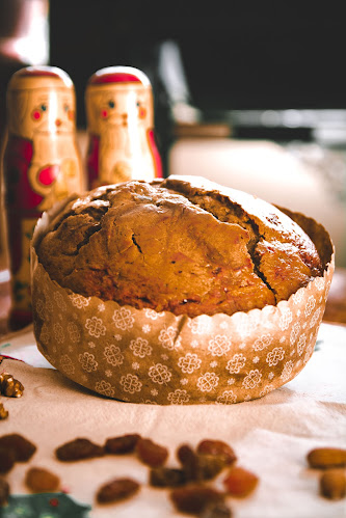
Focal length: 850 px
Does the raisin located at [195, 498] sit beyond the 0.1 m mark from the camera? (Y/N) Y
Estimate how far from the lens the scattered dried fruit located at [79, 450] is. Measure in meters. The camera is 0.325 m from the scattered dried fruit located at [79, 450].
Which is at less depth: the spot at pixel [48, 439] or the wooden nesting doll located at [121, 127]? I'd say the spot at pixel [48, 439].
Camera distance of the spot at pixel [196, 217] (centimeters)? I'd estimate 37.5 cm.
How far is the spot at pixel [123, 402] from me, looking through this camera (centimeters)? Around 36.9 cm.
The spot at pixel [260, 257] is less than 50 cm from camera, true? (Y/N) Y
